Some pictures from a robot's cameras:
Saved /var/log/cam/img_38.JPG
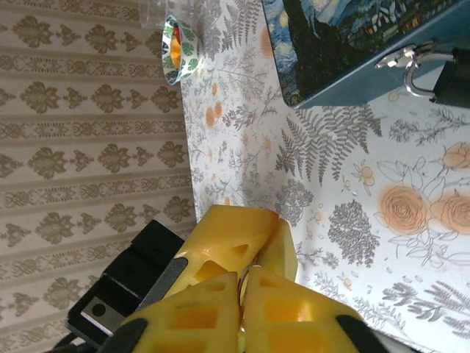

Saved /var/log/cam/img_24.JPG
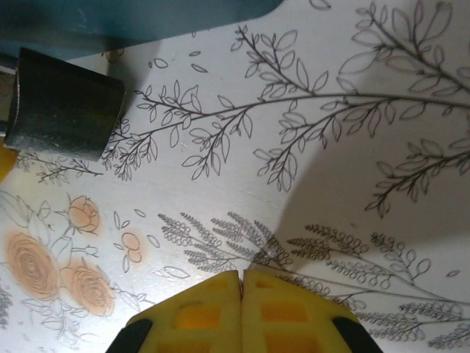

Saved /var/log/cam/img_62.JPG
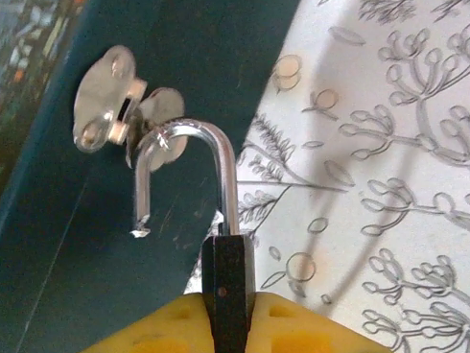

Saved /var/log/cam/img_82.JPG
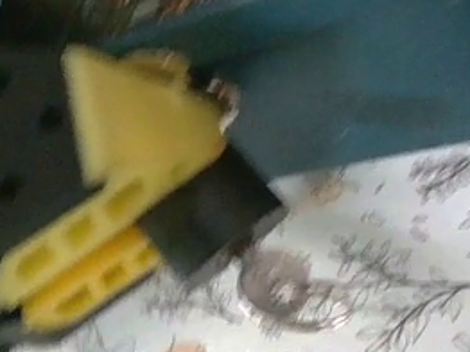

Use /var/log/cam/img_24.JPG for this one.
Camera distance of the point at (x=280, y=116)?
82 mm
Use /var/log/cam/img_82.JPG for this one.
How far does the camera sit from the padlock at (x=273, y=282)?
210 mm
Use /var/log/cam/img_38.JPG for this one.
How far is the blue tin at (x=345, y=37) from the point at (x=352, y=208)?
159 mm
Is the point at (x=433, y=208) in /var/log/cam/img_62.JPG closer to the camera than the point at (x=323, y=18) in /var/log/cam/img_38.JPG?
yes
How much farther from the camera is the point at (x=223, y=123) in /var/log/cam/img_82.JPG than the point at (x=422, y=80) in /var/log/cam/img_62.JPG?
63 mm
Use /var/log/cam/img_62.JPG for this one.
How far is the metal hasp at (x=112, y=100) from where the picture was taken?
78 mm
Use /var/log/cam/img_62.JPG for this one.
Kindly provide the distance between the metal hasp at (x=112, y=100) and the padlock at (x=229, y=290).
48 mm
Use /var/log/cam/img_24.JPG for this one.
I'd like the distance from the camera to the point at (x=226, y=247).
100 mm
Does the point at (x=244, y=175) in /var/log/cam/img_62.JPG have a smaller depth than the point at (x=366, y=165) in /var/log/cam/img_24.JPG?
no
